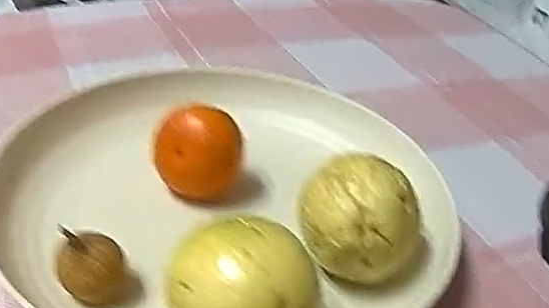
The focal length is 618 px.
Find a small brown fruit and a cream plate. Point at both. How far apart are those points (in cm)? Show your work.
Small brown fruit: pixel (92, 267), depth ≈ 20.7 cm
Cream plate: pixel (46, 160), depth ≈ 27.0 cm
Offset in the image plane ≈ 6.4 cm
Depth offset = 27.0 - 20.7 = 6.3 cm
Total distance = √(offset in the image plane² + depth offset²) = √(6.4² + 6.3²) = 9.0 cm
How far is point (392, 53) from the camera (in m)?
0.447
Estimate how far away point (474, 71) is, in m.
0.448
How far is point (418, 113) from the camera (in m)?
0.378
